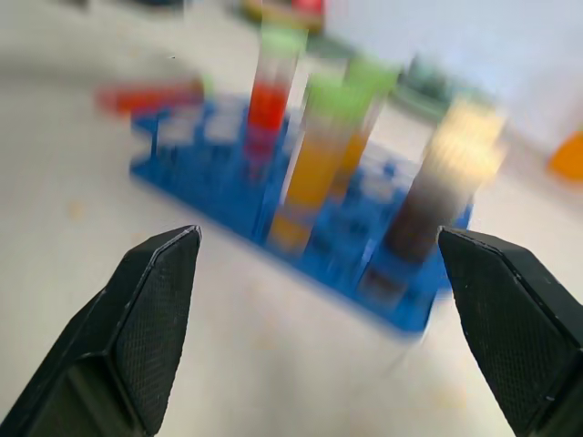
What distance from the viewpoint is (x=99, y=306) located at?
0.061m

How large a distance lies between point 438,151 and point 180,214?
6.90 inches

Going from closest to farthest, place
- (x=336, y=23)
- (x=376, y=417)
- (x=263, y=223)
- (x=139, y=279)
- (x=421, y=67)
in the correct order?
(x=139, y=279) → (x=376, y=417) → (x=263, y=223) → (x=421, y=67) → (x=336, y=23)

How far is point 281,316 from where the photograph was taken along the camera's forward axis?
21.6 cm

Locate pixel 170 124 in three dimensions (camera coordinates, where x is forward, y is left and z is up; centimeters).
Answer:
(26.9, 8.9, 7.0)

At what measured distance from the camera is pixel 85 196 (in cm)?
24.6

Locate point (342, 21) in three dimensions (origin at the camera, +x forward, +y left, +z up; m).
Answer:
(0.808, -0.122, 0.442)

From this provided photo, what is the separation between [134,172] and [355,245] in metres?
0.176

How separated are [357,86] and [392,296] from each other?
4.85 inches

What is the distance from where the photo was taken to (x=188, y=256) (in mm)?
89

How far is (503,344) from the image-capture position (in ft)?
0.239

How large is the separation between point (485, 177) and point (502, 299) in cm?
10.2

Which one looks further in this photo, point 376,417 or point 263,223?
point 263,223

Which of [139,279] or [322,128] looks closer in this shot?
[139,279]

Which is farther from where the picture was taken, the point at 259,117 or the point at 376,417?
the point at 259,117

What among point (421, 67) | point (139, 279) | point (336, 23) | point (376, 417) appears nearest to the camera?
point (139, 279)

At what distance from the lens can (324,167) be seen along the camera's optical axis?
0.657 feet

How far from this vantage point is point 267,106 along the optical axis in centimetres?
27.0

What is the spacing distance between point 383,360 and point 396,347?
0.050 ft

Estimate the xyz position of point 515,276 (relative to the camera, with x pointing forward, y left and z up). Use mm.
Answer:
(70, -44, -12)

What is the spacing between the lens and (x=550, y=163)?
53.0cm

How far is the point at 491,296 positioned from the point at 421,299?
0.181m

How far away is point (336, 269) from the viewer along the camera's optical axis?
0.799ft
